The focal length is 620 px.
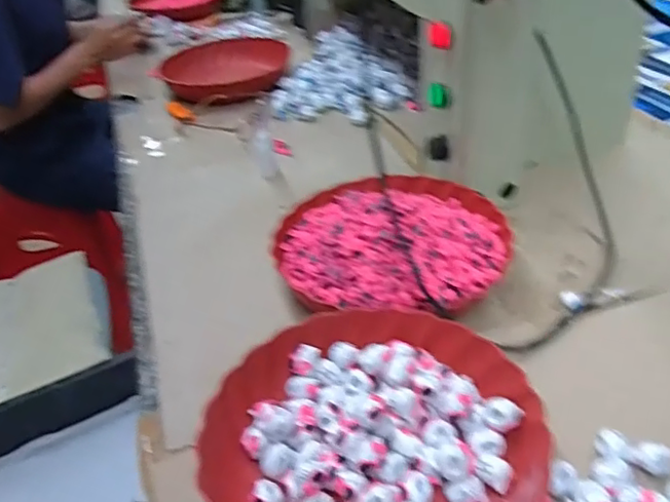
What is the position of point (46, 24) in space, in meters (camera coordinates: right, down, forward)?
(-0.583, -0.459, 1.269)

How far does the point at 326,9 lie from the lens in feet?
4.145

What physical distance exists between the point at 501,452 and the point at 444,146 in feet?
1.234

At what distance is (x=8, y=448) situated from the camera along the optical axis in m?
0.807

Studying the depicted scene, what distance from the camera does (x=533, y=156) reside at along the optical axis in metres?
0.835

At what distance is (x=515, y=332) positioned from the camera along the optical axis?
0.573 m

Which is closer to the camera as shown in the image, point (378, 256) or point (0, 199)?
point (378, 256)

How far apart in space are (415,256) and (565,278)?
0.168m

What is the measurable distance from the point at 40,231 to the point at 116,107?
65.2cm

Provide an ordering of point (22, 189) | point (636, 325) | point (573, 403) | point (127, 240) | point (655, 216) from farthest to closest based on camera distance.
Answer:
1. point (22, 189)
2. point (127, 240)
3. point (655, 216)
4. point (636, 325)
5. point (573, 403)

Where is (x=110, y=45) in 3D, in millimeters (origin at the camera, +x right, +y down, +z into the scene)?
(-485, -444, 1355)

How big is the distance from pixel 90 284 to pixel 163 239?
383mm

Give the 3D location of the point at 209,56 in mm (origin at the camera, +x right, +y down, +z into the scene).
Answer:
(-248, -383, 1233)

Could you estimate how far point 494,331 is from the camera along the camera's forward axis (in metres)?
0.575

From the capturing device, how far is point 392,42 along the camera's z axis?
45.57 inches

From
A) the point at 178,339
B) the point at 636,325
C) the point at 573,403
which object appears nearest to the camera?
the point at 573,403

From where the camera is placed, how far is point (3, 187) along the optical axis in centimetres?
155.2

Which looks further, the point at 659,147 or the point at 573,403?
the point at 659,147

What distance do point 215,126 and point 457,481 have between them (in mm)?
759

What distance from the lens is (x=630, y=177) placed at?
2.529ft

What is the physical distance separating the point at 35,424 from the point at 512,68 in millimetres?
734

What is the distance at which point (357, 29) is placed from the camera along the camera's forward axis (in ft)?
3.979

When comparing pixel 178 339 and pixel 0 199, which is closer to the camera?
pixel 178 339
